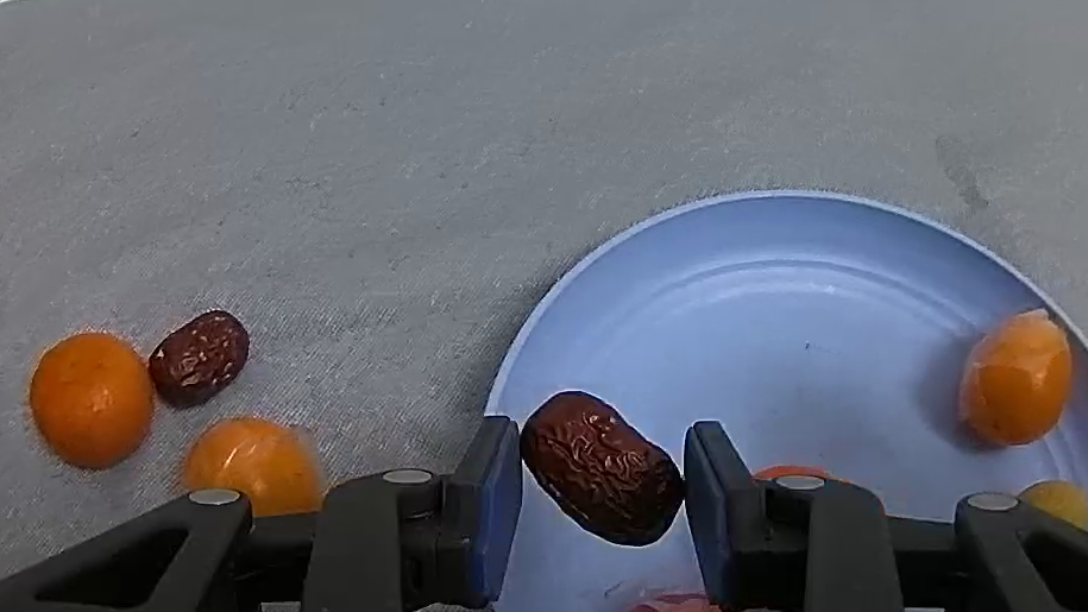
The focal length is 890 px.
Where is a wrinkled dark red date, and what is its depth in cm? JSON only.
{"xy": [584, 453], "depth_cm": 14.6}
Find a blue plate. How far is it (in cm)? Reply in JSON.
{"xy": [822, 325], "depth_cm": 27.6}
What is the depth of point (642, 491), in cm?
14.1
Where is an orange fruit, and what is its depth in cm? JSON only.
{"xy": [88, 395], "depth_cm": 20.8}
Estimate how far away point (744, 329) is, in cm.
27.2
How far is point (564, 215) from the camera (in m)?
0.298
